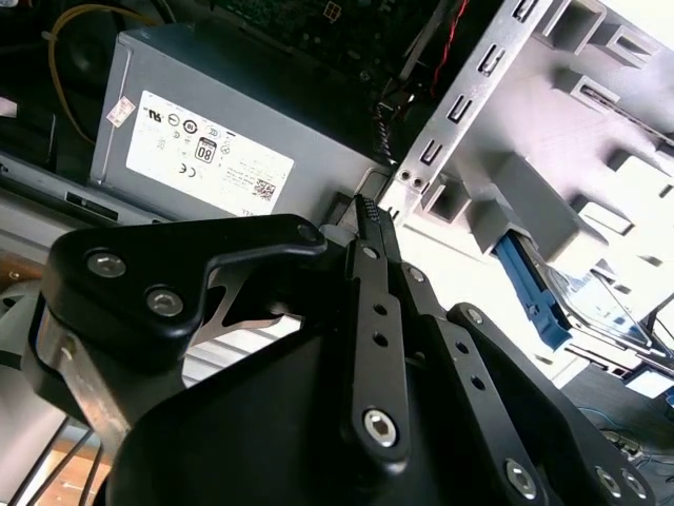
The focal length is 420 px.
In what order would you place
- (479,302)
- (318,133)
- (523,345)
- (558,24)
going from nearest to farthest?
(318,133) < (558,24) < (479,302) < (523,345)

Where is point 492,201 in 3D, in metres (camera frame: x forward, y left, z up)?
(0.376, -0.141, 0.044)

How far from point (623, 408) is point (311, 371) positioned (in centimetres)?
207.5

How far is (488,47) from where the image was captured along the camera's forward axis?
0.164 m

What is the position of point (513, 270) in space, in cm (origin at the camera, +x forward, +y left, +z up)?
(32.7, -14.0, -1.6)

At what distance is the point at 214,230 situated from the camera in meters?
0.097

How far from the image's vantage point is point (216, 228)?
0.322ft

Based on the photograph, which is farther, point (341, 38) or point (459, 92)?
point (341, 38)

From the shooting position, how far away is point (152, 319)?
6.9 centimetres

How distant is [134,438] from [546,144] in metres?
0.371

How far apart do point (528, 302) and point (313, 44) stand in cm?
24.3

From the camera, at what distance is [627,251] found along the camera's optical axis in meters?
0.404

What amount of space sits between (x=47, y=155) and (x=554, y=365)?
1.727 feet

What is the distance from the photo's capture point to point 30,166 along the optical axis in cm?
20.5

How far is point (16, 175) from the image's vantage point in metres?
0.207

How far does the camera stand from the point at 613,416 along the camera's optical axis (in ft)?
5.612

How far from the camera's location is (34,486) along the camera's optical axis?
43.6 cm

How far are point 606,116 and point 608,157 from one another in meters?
0.036

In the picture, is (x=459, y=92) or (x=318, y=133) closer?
(x=459, y=92)

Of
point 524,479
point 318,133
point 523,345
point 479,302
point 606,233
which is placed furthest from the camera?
point 523,345

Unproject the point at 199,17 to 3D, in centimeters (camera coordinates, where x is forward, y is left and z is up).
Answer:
(30.6, 10.1, 17.3)

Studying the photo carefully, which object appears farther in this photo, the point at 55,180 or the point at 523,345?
the point at 523,345

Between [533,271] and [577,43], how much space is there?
158 mm
